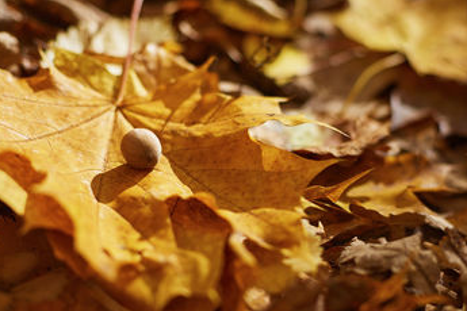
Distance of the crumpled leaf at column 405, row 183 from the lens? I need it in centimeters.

It's 30.9 cm away.

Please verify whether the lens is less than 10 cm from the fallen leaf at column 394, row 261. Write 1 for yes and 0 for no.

0

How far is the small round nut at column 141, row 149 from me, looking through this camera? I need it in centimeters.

Looks like 25.5 cm.

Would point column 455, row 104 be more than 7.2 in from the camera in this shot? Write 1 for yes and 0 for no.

1

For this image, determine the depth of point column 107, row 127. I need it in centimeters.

Point column 107, row 127 sits about 28.1 cm away.

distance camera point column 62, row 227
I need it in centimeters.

I'd estimate 22.0 cm.

